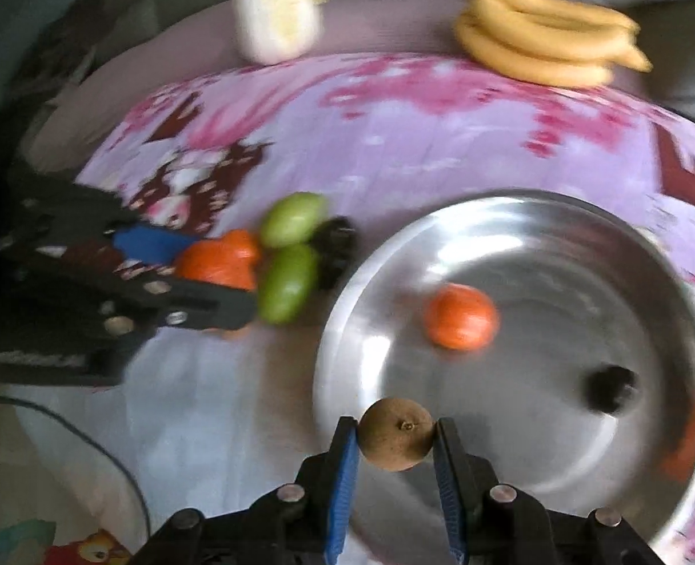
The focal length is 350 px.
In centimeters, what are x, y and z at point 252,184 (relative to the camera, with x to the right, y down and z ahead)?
(-8.7, -8.9, 30.4)

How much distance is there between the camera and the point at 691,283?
0.522 feet

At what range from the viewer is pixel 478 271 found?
209 millimetres

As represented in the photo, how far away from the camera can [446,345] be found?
181mm

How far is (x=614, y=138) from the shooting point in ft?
0.749

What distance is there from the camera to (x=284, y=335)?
0.229 metres

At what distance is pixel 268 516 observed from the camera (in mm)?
66

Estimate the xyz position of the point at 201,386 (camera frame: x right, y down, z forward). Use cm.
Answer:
(-10.8, 7.1, 23.2)

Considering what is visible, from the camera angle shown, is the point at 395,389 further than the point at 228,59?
No

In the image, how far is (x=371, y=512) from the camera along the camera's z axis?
148 mm

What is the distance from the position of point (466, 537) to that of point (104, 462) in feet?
1.053

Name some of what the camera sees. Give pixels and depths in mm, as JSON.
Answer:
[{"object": "brown fruit", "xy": [397, 434], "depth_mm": 100}]

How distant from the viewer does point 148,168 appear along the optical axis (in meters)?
0.380

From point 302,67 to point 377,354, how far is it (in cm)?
37.4

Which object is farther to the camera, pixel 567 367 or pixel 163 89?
pixel 163 89

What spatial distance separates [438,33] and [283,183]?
29.9 centimetres

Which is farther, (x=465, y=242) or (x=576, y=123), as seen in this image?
(x=576, y=123)

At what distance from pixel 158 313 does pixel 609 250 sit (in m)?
0.233
